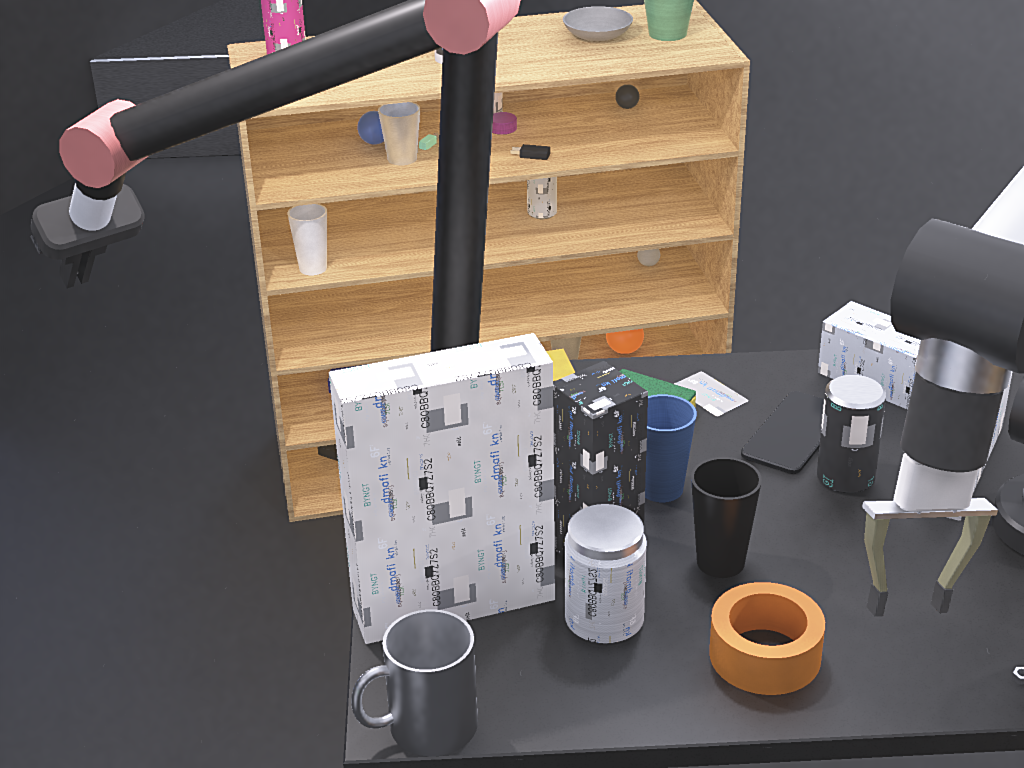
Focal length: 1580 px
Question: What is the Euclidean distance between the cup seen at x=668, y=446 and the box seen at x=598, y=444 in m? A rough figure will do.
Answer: 0.2 m

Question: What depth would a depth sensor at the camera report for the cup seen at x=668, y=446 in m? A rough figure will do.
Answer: 1.7 m

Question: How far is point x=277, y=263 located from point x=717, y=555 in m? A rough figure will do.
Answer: 1.3 m

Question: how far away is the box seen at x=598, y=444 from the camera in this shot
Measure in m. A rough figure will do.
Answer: 1.6 m

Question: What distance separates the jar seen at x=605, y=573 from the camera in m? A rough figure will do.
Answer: 1.5 m

